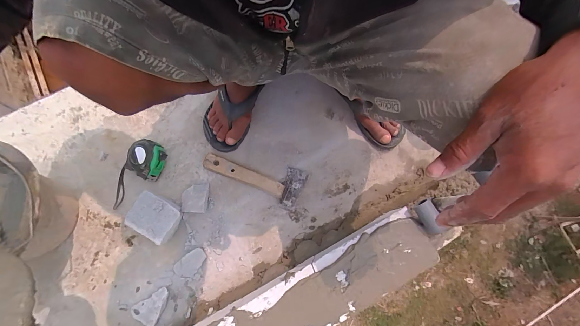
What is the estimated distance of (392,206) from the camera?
54.8cm

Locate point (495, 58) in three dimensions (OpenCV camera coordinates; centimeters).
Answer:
(15.6, -8.0, 19.1)

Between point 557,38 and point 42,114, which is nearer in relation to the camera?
point 557,38

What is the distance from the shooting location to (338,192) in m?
0.568

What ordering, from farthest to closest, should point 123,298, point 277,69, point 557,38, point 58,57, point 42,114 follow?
point 42,114, point 123,298, point 277,69, point 58,57, point 557,38

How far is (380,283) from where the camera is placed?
1.292 feet

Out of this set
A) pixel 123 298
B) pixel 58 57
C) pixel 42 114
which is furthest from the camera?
pixel 42 114

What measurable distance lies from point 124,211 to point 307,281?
1.394 ft

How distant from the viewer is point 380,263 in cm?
40.0

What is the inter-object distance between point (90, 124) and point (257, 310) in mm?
578

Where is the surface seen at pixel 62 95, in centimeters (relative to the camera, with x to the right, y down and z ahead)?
(-56.2, -16.7, 62.0)

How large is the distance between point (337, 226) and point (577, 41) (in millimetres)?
445

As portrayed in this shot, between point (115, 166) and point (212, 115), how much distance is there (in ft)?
0.829

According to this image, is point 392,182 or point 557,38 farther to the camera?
point 392,182

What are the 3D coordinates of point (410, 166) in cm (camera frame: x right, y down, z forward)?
(27.9, 0.9, 58.1)

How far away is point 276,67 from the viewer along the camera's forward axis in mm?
418

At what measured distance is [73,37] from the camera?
0.603 feet

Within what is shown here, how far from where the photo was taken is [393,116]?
0.899ft

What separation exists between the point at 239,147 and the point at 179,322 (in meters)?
0.381

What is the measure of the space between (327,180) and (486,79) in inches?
15.86

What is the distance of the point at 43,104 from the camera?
2.009 feet

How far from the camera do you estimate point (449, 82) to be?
210 millimetres

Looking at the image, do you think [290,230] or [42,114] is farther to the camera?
[42,114]
